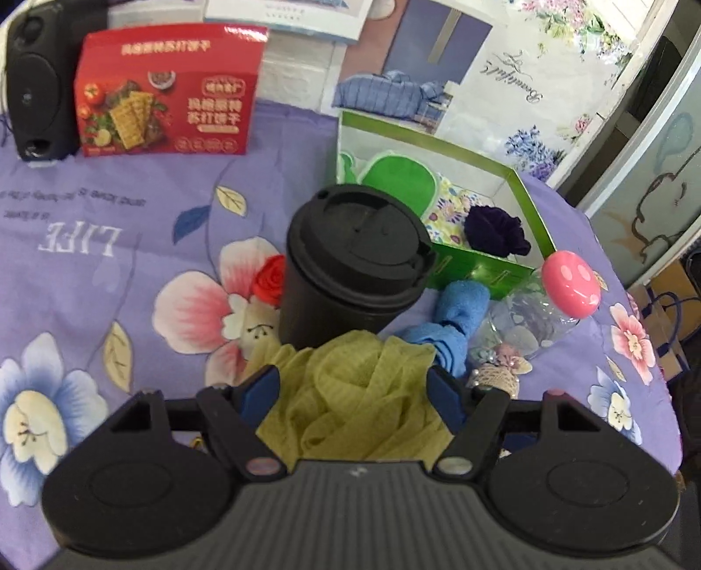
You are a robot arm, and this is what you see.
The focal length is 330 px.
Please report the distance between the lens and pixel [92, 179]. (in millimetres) roughly 254 mm
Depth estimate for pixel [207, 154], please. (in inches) roughly 13.2 in
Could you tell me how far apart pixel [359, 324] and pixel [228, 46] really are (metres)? roughly 0.314 m
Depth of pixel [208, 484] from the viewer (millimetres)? roughly 51 mm
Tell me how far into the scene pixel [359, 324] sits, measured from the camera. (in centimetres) roughly 17.2 cm
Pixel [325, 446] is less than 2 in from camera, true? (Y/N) N
